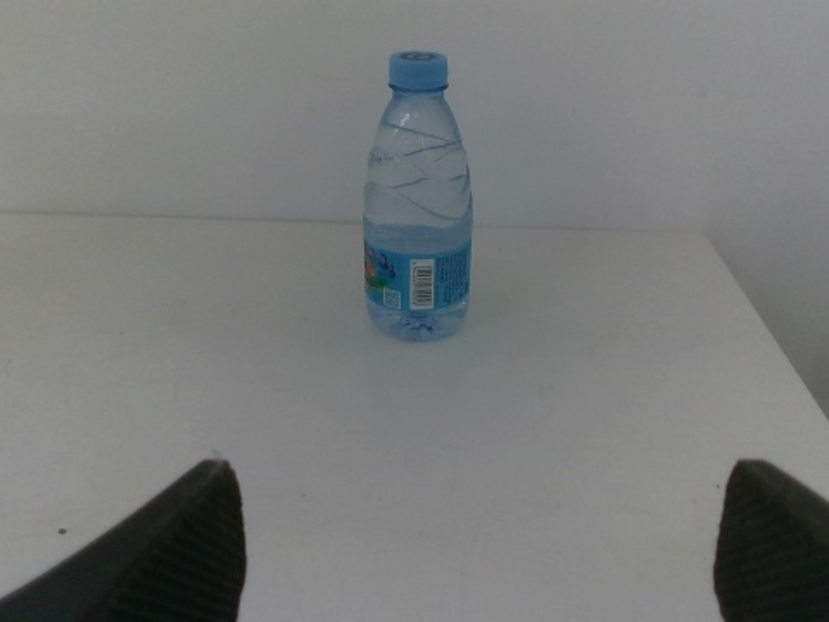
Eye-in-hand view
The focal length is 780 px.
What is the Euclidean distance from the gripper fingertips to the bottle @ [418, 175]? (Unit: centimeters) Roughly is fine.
34cm
